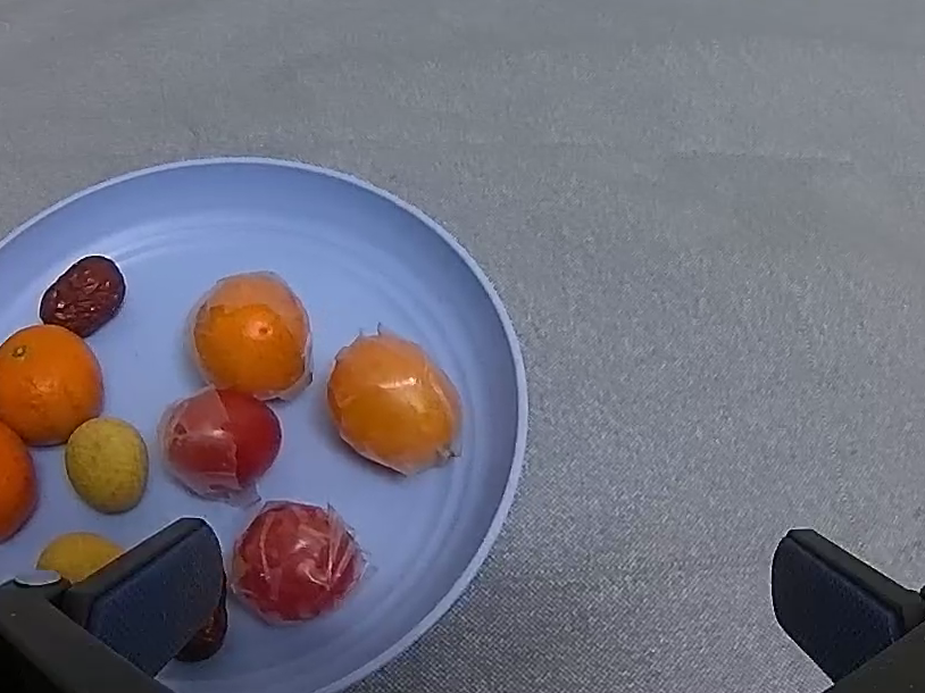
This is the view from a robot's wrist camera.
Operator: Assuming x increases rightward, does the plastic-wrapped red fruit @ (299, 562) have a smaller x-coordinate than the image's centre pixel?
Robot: yes
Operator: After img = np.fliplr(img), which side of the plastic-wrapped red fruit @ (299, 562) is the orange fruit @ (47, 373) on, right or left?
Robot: right
